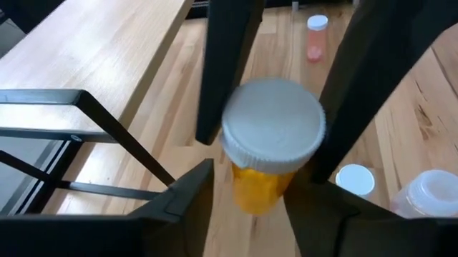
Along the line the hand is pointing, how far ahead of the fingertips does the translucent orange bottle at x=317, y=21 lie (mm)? The translucent orange bottle at x=317, y=21 is 244 millimeters ahead.
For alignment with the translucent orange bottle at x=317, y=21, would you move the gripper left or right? Right!
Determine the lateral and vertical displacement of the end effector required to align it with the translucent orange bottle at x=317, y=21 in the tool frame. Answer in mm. It's 105 millimeters to the right and 87 millimeters up.
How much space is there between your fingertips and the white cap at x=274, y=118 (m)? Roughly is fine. The gap is 0.05 meters.
